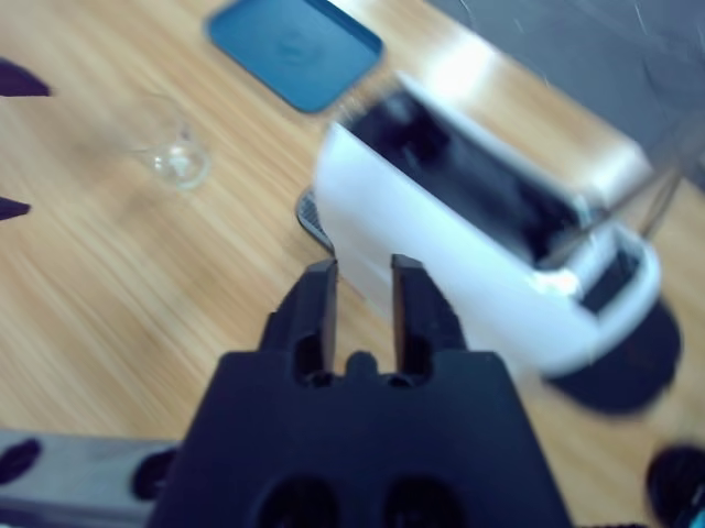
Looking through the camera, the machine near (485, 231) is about 17.3 centimeters away.
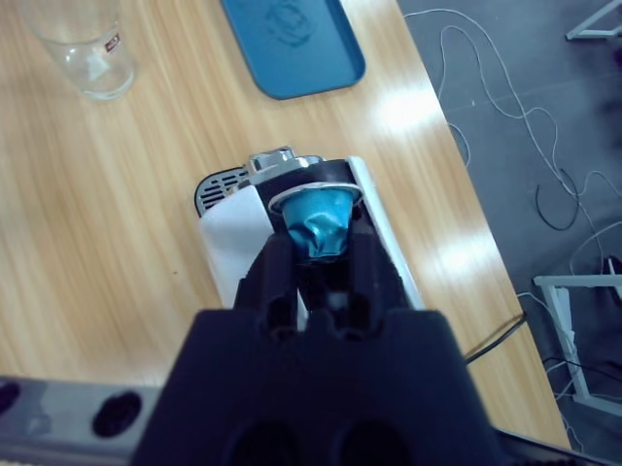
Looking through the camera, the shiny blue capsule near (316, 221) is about 11.2 centimeters away.
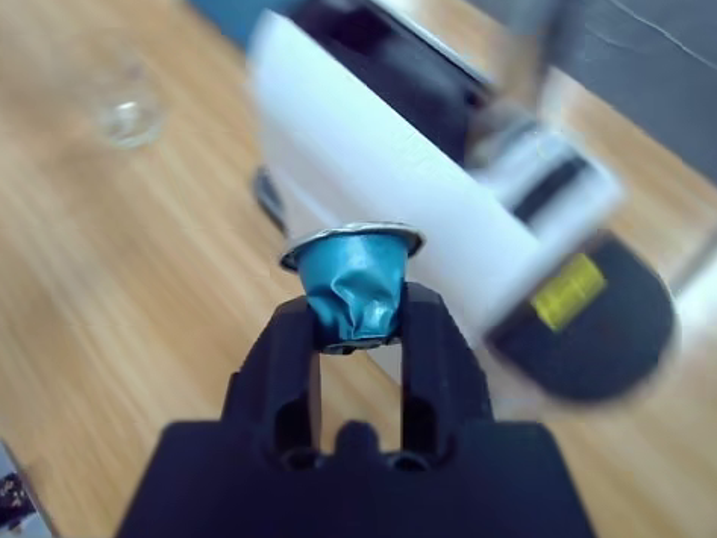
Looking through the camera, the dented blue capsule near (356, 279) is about 11.6 centimeters away.
